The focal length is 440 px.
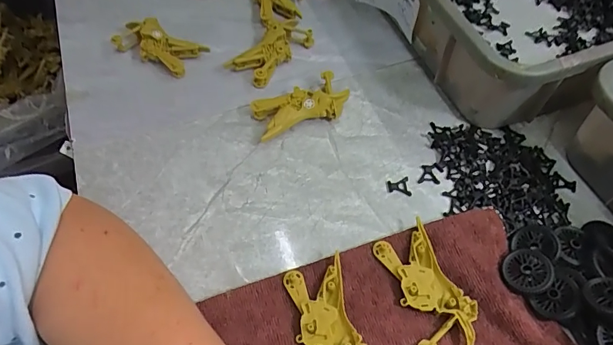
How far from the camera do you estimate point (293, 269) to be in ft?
1.207

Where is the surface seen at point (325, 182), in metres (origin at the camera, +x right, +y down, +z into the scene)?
(0.018, 0.010, 0.417)

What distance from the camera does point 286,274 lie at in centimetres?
35.8

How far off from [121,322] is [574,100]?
46.7cm

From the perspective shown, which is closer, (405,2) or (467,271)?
(467,271)

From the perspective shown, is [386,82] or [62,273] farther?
[386,82]

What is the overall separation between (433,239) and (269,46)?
0.918 ft

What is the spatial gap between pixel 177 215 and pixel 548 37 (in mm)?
471

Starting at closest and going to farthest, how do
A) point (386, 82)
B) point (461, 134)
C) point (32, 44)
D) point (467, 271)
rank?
point (467, 271)
point (461, 134)
point (386, 82)
point (32, 44)

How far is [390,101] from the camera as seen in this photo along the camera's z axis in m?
0.474

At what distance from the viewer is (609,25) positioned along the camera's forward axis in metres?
0.533

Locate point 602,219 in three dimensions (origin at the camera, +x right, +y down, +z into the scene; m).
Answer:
(0.269, 0.043, 0.398)

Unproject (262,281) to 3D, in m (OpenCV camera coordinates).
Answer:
(-0.037, 0.090, 0.360)

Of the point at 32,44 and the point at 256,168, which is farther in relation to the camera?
the point at 32,44

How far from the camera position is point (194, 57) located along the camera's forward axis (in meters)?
0.517

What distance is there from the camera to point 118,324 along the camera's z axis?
0.280 metres

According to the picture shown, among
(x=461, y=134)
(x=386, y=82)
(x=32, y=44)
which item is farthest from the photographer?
(x=32, y=44)

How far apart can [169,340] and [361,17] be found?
17.54 inches

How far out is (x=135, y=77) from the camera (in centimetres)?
51.2

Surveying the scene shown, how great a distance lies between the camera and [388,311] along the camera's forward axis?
34.4 centimetres

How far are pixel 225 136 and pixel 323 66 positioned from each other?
0.146 meters

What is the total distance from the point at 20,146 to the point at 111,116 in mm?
209

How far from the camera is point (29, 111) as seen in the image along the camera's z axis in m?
0.599
